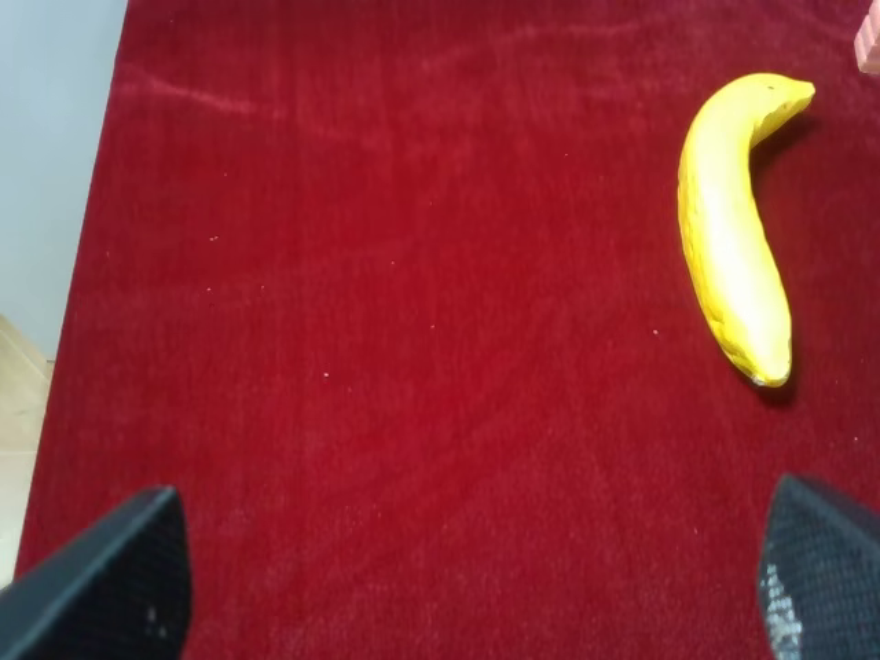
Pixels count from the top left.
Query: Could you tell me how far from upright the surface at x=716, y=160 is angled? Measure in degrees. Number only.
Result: 83
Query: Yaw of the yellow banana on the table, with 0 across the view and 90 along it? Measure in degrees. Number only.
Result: 75
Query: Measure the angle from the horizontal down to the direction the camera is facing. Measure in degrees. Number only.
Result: 62
